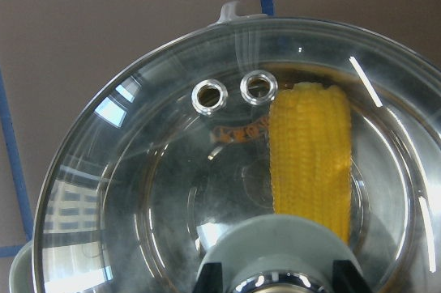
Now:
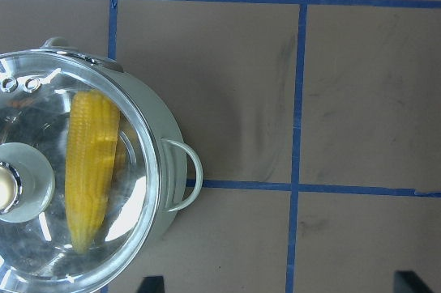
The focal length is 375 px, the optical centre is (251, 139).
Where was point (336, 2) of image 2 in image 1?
out of view
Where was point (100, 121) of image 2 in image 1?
[336, 135]
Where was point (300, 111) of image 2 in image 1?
out of view
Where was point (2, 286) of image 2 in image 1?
out of view
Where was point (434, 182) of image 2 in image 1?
out of view
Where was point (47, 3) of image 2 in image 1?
out of view
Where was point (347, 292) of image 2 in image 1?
out of view
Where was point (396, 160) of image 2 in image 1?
out of view
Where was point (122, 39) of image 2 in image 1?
out of view
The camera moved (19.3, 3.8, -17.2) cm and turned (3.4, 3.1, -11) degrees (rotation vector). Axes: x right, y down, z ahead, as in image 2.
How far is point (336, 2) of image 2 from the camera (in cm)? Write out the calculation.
Match in image 1: out of view, so can't triangulate
Depth: about 47.0 cm
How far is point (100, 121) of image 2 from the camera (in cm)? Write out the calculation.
Match in image 1: (336, 135)
Lens distortion: small
Corrected for the turn = (336, 135) rotated by (-3.4, -3.1, 11) degrees = (312, 171)
Disparity in x = 312 - 100 = 212 px
Pixels from centre = 312 - 251 = 61 px
Depth = (focal length * move right - pixels from centre * move ahead) / disparity = (375 * 19.3 - 61 * (-17.2)) / 212 = (7237.5 - (-1049.2)) / 212 = 8286.7 / 212 = 39.1 cm
